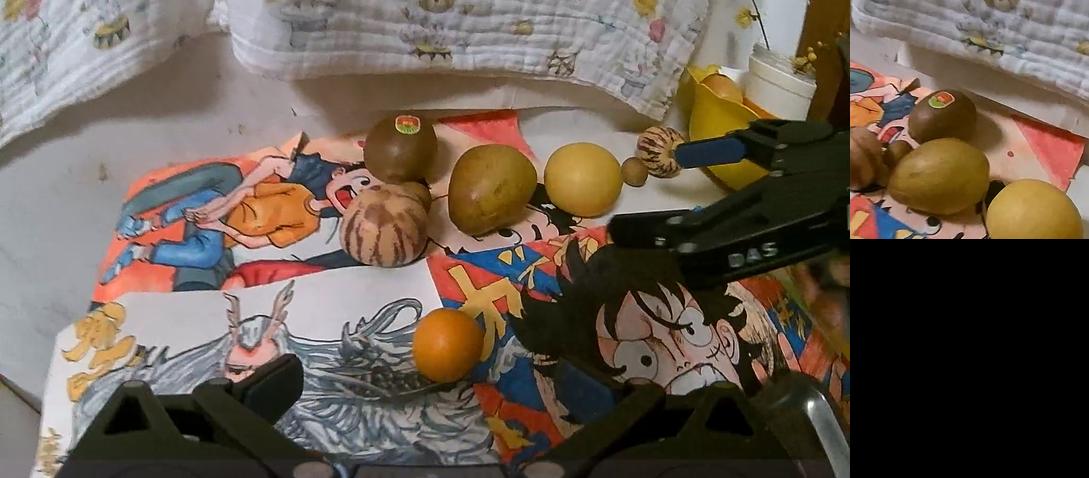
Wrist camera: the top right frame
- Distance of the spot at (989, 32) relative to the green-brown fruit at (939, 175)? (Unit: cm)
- 12.5 centimetres
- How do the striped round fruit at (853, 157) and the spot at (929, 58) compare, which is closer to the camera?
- The striped round fruit at (853, 157)
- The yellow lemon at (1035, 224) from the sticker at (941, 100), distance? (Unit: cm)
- 14.4 centimetres
